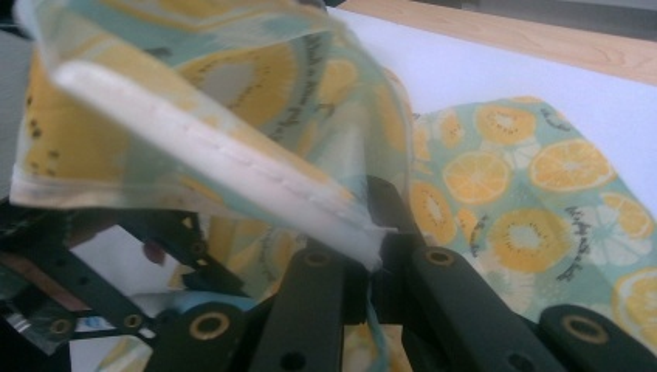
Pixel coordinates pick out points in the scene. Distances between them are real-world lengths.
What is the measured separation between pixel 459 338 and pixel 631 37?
1.503 feet

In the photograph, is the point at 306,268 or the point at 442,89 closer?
the point at 306,268

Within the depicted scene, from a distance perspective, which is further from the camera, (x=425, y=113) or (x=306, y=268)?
(x=425, y=113)

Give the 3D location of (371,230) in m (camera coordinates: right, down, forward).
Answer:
(0.011, 0.011, 0.085)

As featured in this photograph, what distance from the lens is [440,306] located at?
62 millimetres

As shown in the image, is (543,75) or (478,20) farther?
(478,20)

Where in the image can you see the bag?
(526, 192)

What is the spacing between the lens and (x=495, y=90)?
326mm

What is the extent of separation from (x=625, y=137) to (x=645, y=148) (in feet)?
0.05

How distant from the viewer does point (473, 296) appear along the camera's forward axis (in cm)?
6.4

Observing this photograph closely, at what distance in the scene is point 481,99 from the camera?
1.060 feet

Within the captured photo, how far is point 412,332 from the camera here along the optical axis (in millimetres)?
73

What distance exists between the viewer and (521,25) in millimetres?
415

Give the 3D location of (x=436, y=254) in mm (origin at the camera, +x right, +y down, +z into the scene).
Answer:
(25, 16, 79)

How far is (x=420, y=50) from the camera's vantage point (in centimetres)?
41.0

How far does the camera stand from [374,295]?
0.08 metres

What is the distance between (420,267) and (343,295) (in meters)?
0.02
